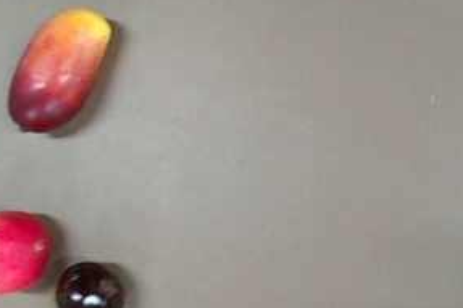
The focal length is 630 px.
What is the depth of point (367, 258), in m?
0.562
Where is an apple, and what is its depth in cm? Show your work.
Position in the image: (0, 249)
Opposite edges: (2, 212), (2, 292)
Size in the image = 292 - 212 = 80 px
True size ≈ 6.9 cm
Depth = focal length × true size / size in the image = 630 × 6.9 / 80 = 54.3 cm
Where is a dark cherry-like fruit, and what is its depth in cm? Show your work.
Position in the image: (91, 294)
Opposite edges: (57, 296), (123, 296)
Size in the image = 123 - 57 = 66 px
True size ≈ 5.6 cm
Depth = focal length × true size / size in the image = 630 × 5.6 / 66 = 53.5 cm
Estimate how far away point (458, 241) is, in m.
0.554
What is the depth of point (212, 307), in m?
0.575
